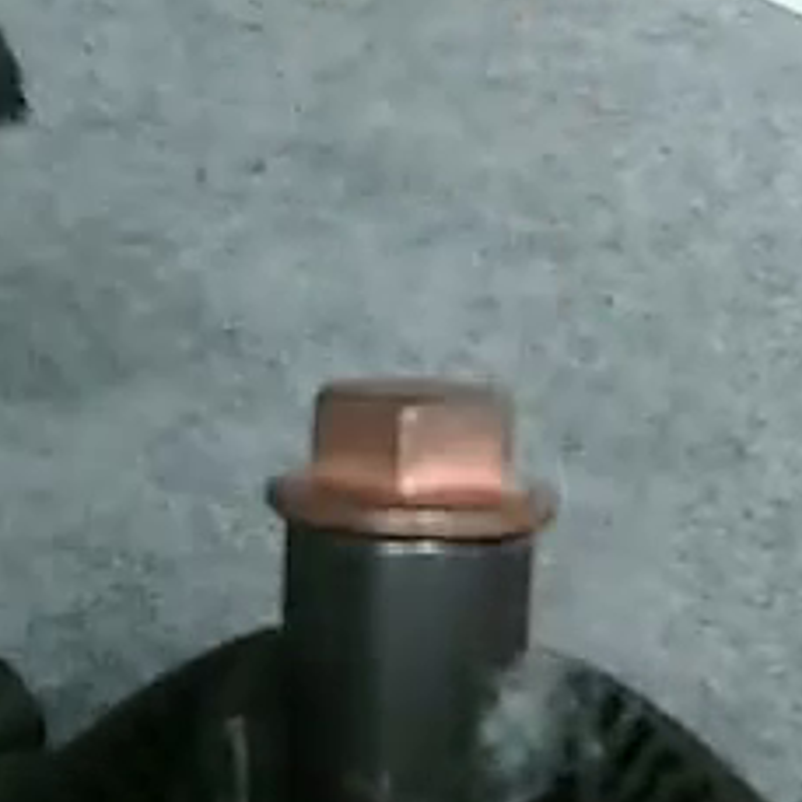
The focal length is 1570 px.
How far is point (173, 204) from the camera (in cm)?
37.1
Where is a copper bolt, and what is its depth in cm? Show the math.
Location: (411, 450)
Opposite edges: (409, 538), (416, 381)
Size in the image = √((416 - 409)² + (538 - 381)²) = 157 px
True size ≈ 1.2 cm
Depth = focal length × true size / size in the image = 1570 × 1.2 / 157 = 12.0 cm
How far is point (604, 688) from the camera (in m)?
0.119
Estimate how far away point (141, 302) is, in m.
0.338
